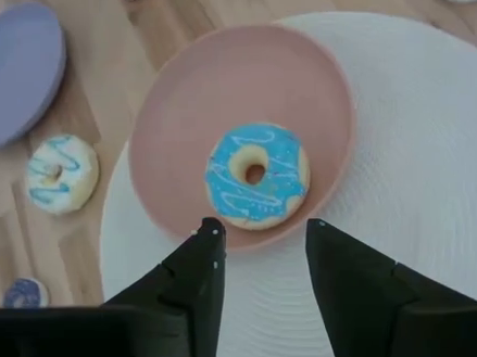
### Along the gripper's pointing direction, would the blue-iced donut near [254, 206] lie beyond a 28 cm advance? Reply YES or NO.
NO

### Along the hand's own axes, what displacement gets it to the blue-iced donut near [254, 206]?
0.5 cm right, then 5.7 cm down, then 13.3 cm forward.

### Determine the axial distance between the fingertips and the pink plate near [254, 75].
22.9 cm forward.

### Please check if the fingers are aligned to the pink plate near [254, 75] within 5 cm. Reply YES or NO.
YES

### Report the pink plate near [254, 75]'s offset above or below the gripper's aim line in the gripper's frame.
2.6 cm up.

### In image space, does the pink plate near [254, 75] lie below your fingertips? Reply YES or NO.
NO.

